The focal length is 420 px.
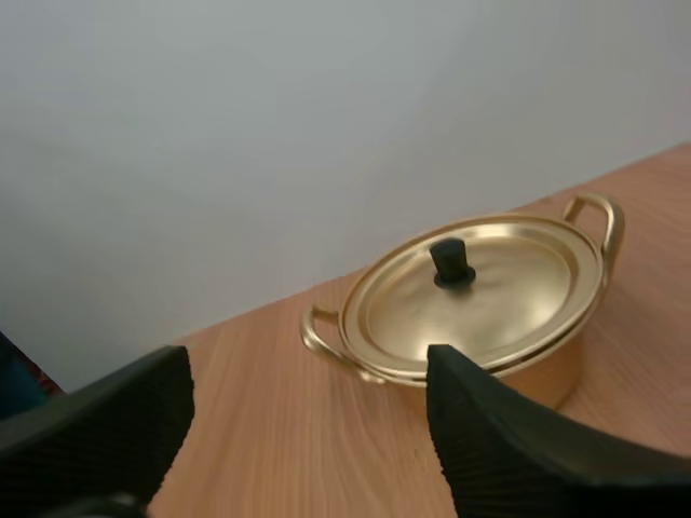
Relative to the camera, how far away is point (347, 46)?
1.319ft

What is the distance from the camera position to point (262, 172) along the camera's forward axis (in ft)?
1.480

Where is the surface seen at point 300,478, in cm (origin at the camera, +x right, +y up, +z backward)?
(-3.6, -15.0, -28.3)

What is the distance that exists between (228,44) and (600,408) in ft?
1.371

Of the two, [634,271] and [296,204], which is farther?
[296,204]

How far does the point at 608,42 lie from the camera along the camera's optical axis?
416 millimetres

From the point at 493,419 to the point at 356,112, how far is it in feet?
1.307

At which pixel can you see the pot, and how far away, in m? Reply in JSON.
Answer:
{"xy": [486, 313], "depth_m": 0.239}

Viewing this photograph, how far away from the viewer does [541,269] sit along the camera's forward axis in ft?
0.843

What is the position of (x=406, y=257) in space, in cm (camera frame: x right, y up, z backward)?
(4.2, 0.0, -33.4)

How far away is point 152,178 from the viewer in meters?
0.445

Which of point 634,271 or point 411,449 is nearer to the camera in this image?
point 411,449

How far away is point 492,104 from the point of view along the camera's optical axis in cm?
43.5

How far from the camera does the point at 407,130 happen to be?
1.450ft

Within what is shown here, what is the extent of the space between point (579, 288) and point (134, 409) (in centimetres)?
21.8

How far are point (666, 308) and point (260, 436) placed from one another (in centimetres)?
31.1

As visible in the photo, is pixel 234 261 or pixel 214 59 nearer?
pixel 214 59

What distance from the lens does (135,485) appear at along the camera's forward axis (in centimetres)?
8.9
